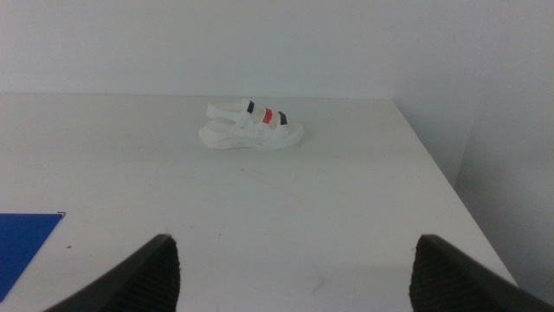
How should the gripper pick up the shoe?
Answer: Gently, by its sides
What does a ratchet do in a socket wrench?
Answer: It lets the handle swing back without turning the fastener the other way.
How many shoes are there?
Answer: Just one
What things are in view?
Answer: A white shoe with dark and red marks, a pale flat surface, a flat blue item at the left edge, a plain wall and two dark gripper fingers.
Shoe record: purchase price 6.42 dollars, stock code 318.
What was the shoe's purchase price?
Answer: The shoe's purchase price was 6.42 dollars.
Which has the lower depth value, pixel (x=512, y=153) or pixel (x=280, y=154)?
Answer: pixel (x=280, y=154)
